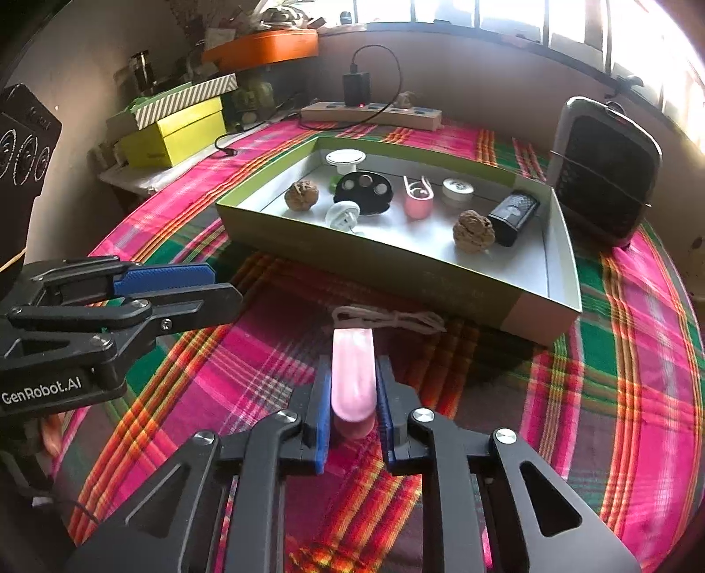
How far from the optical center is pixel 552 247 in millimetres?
158

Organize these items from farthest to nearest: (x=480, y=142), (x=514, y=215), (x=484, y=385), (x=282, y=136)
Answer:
(x=282, y=136), (x=480, y=142), (x=514, y=215), (x=484, y=385)

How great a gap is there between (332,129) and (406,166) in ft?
0.728

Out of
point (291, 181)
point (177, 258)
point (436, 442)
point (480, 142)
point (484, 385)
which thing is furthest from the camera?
point (480, 142)

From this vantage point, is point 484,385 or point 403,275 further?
point 403,275

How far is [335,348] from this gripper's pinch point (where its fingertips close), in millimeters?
22

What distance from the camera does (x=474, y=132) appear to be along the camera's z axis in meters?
0.380

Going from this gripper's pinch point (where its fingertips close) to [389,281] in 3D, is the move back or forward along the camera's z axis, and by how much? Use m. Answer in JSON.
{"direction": "forward", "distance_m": 0.022}

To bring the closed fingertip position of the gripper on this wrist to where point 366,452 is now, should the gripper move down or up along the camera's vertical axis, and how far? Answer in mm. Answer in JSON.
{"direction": "down", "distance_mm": 32}

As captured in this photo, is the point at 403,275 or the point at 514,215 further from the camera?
the point at 514,215

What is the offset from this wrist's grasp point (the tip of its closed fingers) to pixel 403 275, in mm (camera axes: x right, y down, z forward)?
(27, -47, 12)

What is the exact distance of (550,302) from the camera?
10.5 cm

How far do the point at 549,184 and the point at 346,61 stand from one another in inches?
21.15

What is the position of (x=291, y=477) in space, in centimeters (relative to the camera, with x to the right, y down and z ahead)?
(-2.6, 7.9, 9.8)

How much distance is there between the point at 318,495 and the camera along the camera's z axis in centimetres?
9.2

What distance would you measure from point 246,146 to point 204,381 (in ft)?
1.226

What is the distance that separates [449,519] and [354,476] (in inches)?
2.67

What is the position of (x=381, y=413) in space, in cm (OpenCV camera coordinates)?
(1.0, 3.9, 8.4)

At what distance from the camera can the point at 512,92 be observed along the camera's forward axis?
340 millimetres

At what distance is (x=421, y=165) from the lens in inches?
8.96

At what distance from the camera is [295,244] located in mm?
165

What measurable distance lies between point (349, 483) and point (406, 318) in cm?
8.4

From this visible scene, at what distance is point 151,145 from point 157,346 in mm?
451

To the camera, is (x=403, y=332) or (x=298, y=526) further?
(x=403, y=332)

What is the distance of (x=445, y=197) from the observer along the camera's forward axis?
207 millimetres

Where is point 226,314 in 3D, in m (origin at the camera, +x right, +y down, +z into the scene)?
(-0.056, 0.008, 0.113)

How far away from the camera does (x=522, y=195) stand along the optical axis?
185 mm
